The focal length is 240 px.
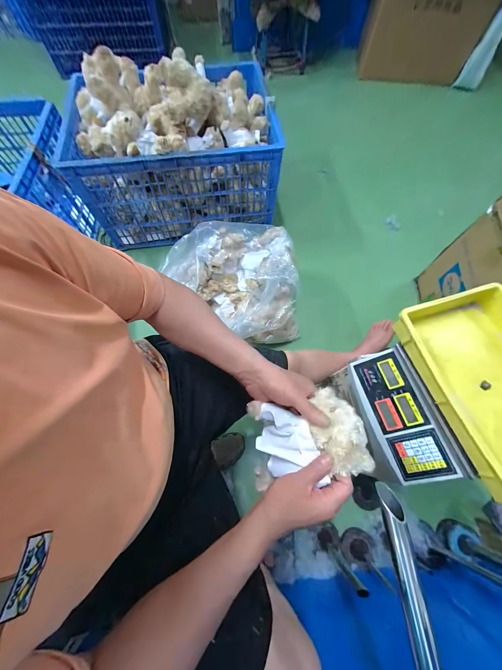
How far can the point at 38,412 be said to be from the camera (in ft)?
0.616

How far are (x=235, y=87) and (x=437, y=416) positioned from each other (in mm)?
1484

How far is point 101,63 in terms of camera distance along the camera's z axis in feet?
2.712

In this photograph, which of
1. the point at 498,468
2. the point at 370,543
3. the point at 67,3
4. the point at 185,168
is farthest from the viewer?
the point at 67,3

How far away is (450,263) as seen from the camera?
986mm

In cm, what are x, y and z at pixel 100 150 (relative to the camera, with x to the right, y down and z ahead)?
(-56.6, -69.0, 90.8)

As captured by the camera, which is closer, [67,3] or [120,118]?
[120,118]

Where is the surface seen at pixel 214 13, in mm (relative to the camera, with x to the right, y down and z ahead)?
(-250, -2229, 1683)

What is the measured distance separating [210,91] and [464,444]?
1.301m

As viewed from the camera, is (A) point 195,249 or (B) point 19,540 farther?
(A) point 195,249

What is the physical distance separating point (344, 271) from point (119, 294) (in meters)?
2.241

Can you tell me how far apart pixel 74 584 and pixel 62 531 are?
0.187 feet

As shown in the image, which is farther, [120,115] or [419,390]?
[120,115]

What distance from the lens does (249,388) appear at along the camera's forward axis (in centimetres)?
39.0

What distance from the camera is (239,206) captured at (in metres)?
1.163

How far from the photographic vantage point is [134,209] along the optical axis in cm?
104.7

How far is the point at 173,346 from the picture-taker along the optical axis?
565mm

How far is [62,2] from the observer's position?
1.369 m

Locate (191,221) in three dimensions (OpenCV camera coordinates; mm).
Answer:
(-274, -521, 1107)

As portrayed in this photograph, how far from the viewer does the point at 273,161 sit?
945 millimetres

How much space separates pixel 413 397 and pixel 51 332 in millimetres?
606

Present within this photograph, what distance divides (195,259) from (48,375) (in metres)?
0.820

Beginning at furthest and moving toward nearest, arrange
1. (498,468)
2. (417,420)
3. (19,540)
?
(417,420), (498,468), (19,540)
